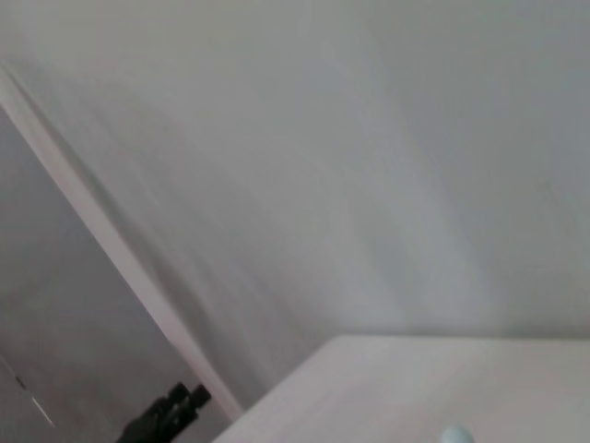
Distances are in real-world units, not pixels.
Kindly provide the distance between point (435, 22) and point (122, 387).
~162.7 centimeters
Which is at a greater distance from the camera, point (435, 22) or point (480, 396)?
Point (480, 396)
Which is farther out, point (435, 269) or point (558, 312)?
Point (435, 269)
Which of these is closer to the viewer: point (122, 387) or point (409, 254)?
Point (409, 254)
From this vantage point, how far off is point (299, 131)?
~63.6 centimeters
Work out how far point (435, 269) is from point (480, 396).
~14.8 centimeters
